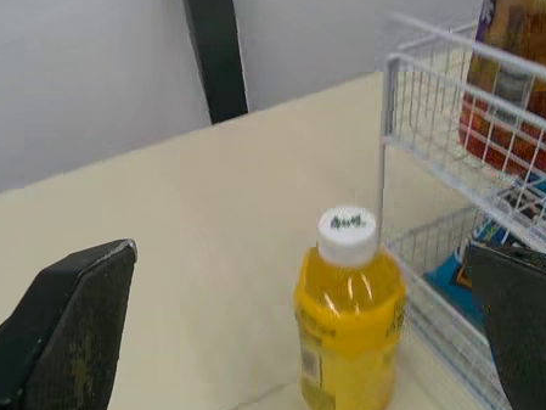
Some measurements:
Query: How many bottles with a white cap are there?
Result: One
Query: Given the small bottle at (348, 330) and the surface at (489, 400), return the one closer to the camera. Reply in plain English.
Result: Looks like the small bottle at (348, 330).
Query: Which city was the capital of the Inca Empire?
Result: The capital of the Inca Empire was Cusco.
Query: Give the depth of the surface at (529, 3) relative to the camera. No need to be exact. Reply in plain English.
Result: Depth: 20 cm.
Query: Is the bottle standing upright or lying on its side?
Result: Standing upright
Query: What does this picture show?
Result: A bottle of yellow liquid stands on a pale surface between two dark gripper fingers, next to a white wire rack holding packaged items.
